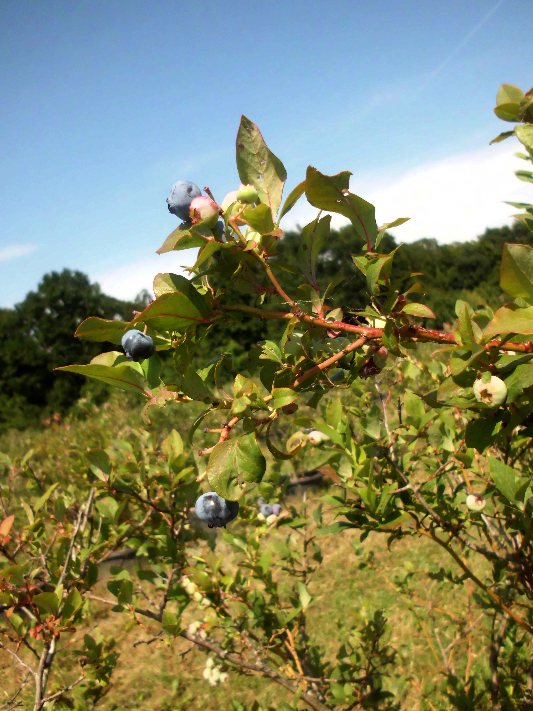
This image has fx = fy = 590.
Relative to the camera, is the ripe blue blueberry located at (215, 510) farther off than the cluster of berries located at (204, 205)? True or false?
true
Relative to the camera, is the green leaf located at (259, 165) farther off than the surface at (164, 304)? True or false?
true
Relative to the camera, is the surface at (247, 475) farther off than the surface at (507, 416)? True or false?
false
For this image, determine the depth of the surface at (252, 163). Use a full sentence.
The photo places the surface at (252, 163) at a depth of 230 millimeters.
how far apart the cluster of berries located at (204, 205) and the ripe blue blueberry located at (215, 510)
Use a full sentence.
The distance of the cluster of berries located at (204, 205) from the ripe blue blueberry located at (215, 510) is about 128 millimeters.
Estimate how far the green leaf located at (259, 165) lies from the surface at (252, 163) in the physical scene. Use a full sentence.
The distance from the surface at (252, 163) to the green leaf located at (259, 165) is 3 millimeters.
